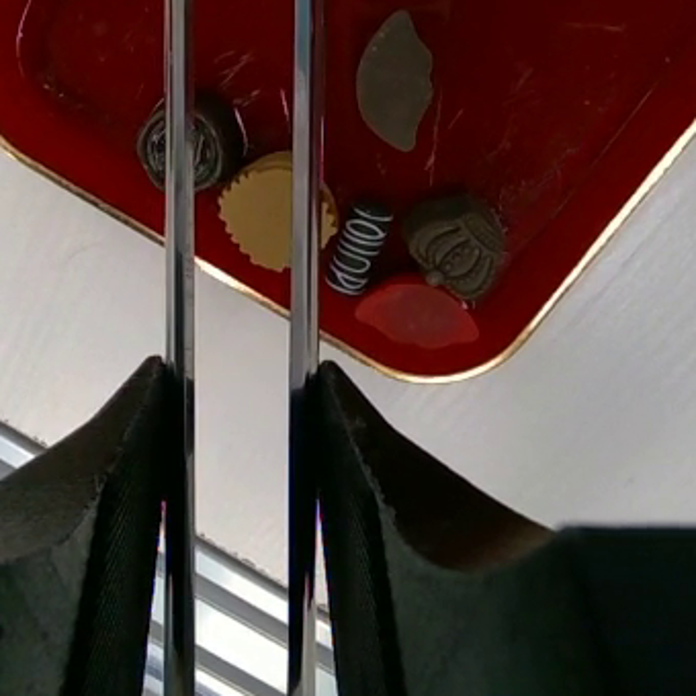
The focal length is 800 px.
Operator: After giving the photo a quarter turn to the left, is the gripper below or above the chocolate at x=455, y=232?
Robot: Below.
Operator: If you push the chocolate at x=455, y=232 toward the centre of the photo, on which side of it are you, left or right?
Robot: Right.
